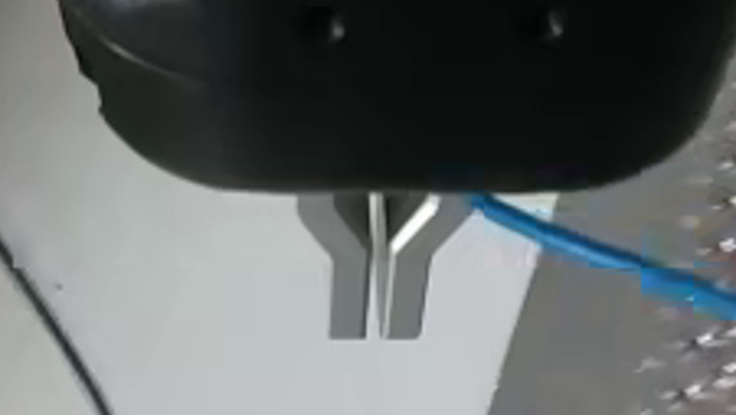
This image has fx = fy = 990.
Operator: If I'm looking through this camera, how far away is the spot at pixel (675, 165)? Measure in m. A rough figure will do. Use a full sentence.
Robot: Looking through the camera, the spot at pixel (675, 165) is about 0.39 meters away.
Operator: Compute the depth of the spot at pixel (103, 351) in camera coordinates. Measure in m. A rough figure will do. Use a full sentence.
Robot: Looking through the camera, the spot at pixel (103, 351) is about 0.42 meters away.
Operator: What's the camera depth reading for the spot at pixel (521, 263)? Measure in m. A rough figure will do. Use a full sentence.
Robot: Seen from the camera, the spot at pixel (521, 263) lies at a depth of 0.39 meters.
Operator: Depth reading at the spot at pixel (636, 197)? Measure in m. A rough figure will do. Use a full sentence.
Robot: The camera is separated from the spot at pixel (636, 197) by 0.39 meters.
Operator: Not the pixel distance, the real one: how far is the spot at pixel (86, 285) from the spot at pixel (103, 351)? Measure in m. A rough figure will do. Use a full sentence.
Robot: The vector from the spot at pixel (86, 285) to the spot at pixel (103, 351) has a length of 0.04 meters.
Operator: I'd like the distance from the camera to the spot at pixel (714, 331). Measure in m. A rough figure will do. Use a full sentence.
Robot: The photo places the spot at pixel (714, 331) at a depth of 0.34 meters.
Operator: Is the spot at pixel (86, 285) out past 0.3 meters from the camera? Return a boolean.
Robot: True
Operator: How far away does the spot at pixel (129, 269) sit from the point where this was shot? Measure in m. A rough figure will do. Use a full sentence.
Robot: The z-distance from the camera to the spot at pixel (129, 269) is 0.44 meters.
